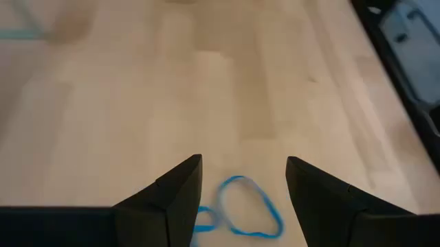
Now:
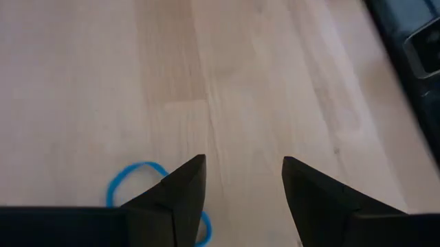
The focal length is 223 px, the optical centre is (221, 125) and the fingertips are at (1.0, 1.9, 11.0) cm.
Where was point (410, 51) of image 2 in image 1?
[429, 118]
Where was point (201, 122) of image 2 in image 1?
[274, 154]
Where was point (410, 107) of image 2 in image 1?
[433, 161]
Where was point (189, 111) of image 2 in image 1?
[266, 145]
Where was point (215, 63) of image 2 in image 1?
[282, 116]
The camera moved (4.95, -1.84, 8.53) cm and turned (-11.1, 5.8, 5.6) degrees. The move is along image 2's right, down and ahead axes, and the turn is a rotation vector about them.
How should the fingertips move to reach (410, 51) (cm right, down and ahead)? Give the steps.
Match in image 1: (429, 118)
Lens distortion: small
With the camera's turn undone = (429, 118) rotated by (11.1, -5.8, -5.6) degrees = (392, 58)
Shift in x = 392 - 410 = -18 px
Pixels from centre = 392 - 221 = 171 px
Depth = (focal length * move right - pixels from centre * move ahead) / shift = (223 * 4.95 - 171 * 8.53) / (-18) = (1103.85 - 1458.63) / (-18) = -354.78 / (-18) = 19.7 cm
Right of the camera: about 16.9 cm
Down from the camera: about -6.6 cm
From the fingertips = (right, down, depth) - fingertips = (16.9, -6.6, 19.7) - (1.0, 1.9, 11.0) = (15.9, -8.5, 8.7) cm
Between the fingers? no
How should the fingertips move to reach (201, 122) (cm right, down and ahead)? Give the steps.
Match in image 1: (274, 154)
Lens distortion: small
With the camera's turn undone = (274, 154) rotated by (11.1, -5.8, -5.6) degrees = (251, 106)
Shift in x = 251 - 201 = 50 px
Pixels from centre = 251 - 221 = 30 px
Depth = (focal length * move right - pixels from centre * move ahead) / shift = (223 * 4.95 - 30 * 8.53) / 50 = (1103.85 - 255.9) / 50 = 847.95 / 50 = 17.0 cm
Right of the camera = (x - centre x) * depth / focal length = (201 - 221) * 17.0 / 223 = -1.5 cm
Down from the camera = (y - centre y) * depth / focal length = (122 - 125) * 17.0 / 223 = -0.2 cm
From the fingertips = (right, down, depth) - fingertips = (-1.5, -0.2, 17.0) - (1.0, 1.9, 11.0) = (-2.5, -2.1, 6.0) cm
Between the fingers? no
